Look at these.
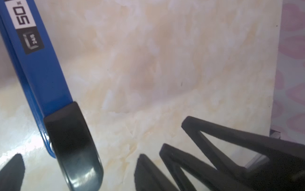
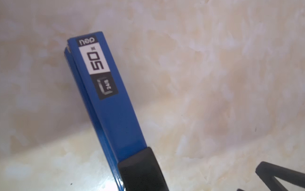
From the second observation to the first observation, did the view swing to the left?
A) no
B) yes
A
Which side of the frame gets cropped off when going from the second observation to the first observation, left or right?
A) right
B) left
B
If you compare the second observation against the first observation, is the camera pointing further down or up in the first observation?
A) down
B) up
A
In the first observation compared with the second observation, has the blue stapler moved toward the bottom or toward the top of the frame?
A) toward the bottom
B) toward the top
B
